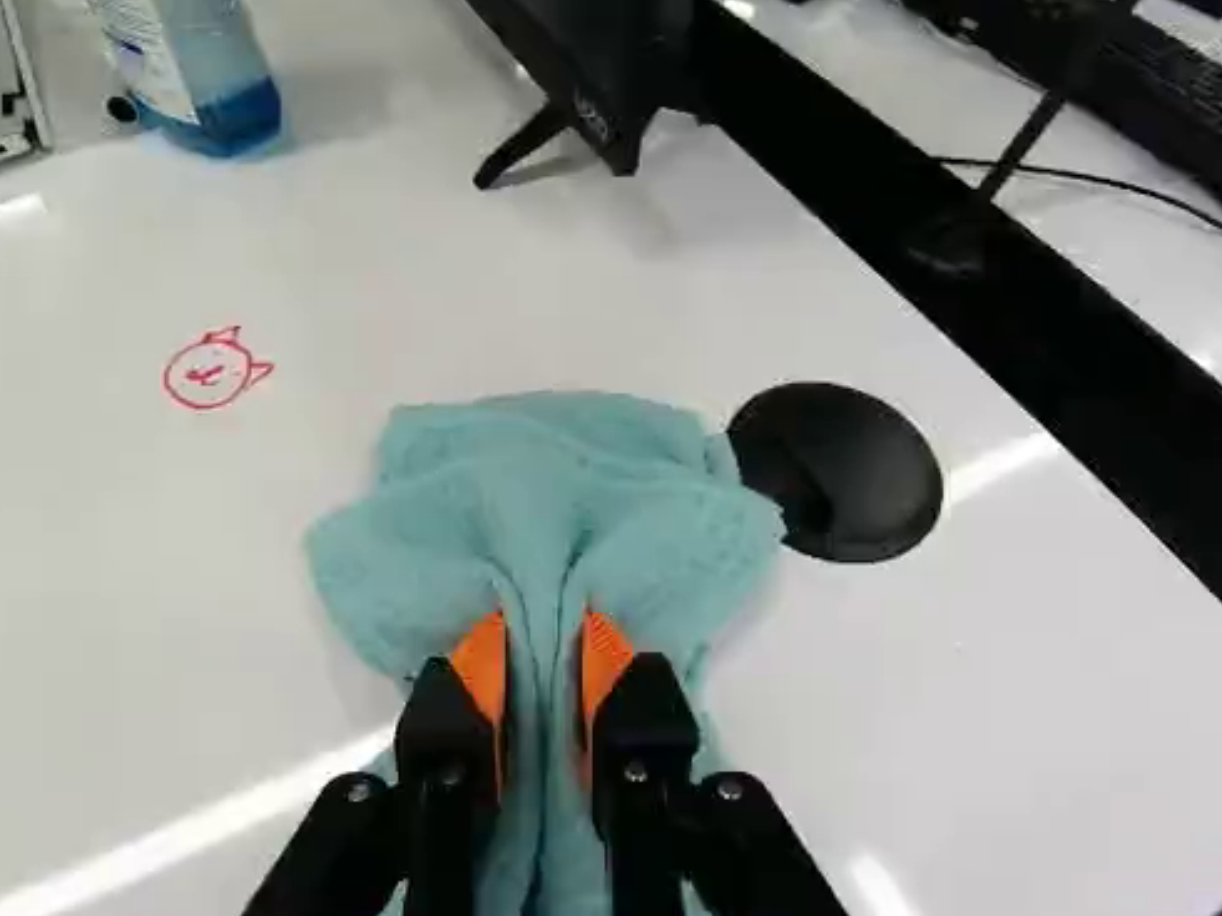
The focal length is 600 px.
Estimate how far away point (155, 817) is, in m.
0.191
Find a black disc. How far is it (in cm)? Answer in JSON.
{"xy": [837, 471], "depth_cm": 24.7}
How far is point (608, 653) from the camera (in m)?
0.160
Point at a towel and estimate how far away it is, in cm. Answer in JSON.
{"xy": [576, 501], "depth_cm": 22.1}
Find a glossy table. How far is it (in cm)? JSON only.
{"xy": [18, 616], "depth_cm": 22.4}
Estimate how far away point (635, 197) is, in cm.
33.4
